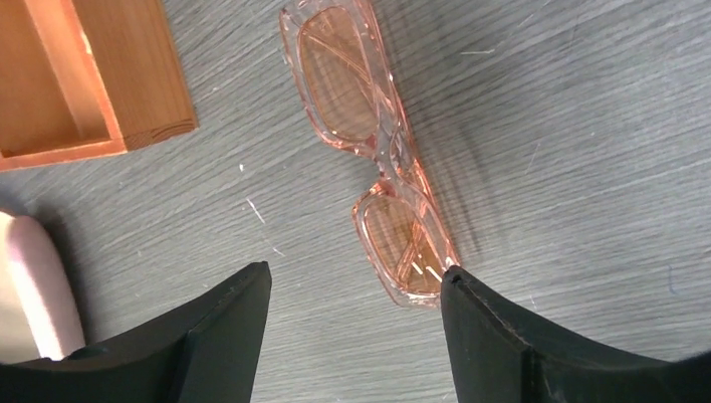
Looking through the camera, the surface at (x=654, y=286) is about 17.8 centimetres away.
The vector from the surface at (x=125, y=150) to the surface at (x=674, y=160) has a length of 22.1 centimetres.
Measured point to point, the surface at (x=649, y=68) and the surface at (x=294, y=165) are 15.3 centimetres apart.
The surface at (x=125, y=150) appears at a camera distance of 19.0 centimetres.
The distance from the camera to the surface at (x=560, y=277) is 19.1 centimetres.
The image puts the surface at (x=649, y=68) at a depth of 15.3 centimetres.
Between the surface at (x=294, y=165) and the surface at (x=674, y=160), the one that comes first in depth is the surface at (x=674, y=160).
